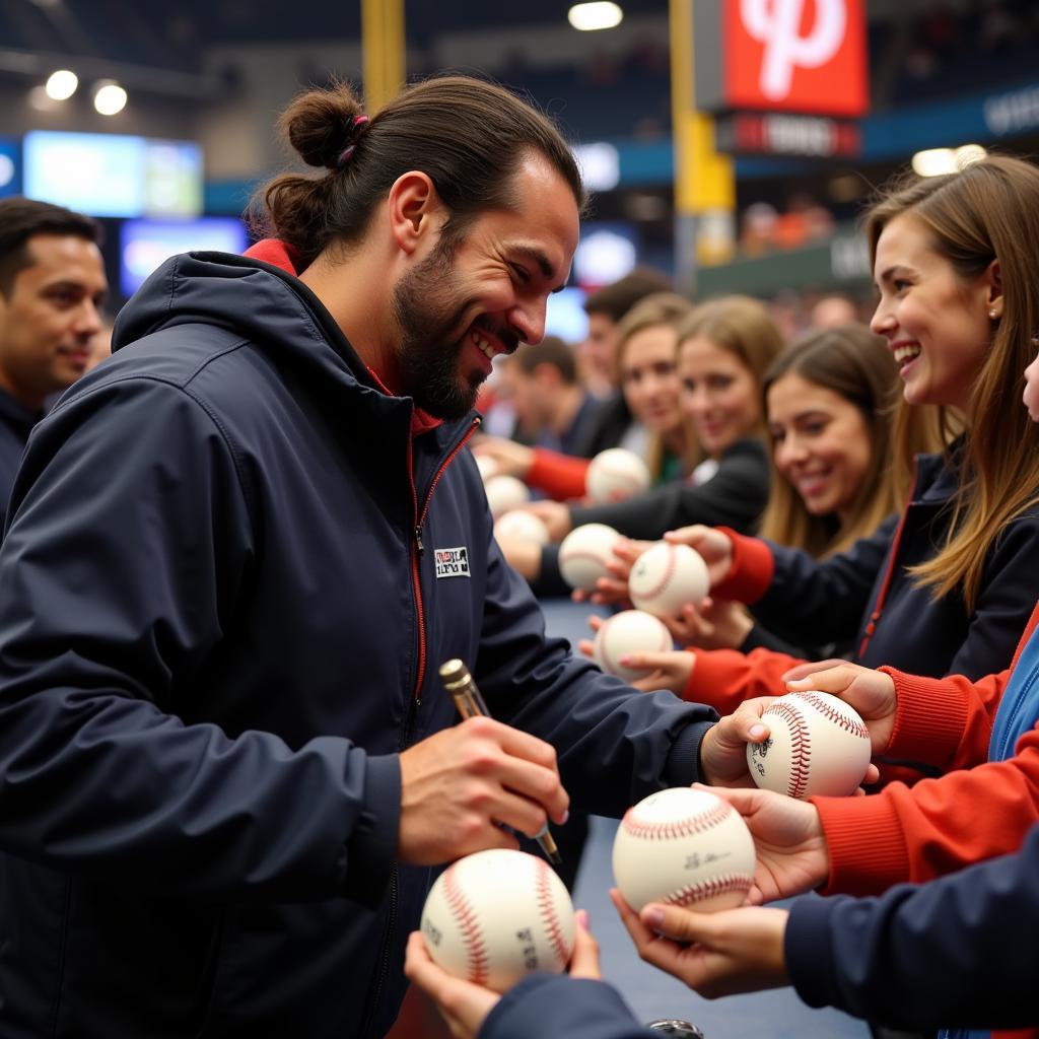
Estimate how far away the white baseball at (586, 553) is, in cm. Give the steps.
Opposite edges: (600, 524), (571, 588)
Physical size ≈ 21.5 cm
Apparent size = √((600 − 571)² + (588 − 524)²) = 70 px
Focal length ≈ 1230 px
Distance = focal length × physical size / apparent size = 1230 × 21.5 / 70 = 377.8 cm
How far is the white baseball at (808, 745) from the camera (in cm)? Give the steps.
Opposite edges: (746, 747), (871, 747)
Physical size ≈ 18.4 cm
Apparent size = 871 − 746 = 125 px
Distance = focal length × physical size / apparent size = 1230 × 18.4 / 125 = 181.1 cm
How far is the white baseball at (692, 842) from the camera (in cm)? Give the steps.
Opposite edges: (611, 856), (756, 857)
Physical size ≈ 17.5 cm
Apparent size = √((756 − 611)² + (857 − 856)²) = 145 px
Distance = focal length × physical size / apparent size = 1230 × 17.5 / 145 = 148.4 cm
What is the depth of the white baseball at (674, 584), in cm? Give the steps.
Opposite edges: (627, 582), (710, 582)
Physical size ≈ 20.4 cm
Apparent size = 710 − 627 = 83 px
Distance = focal length × physical size / apparent size = 1230 × 20.4 / 83 = 302.3 cm
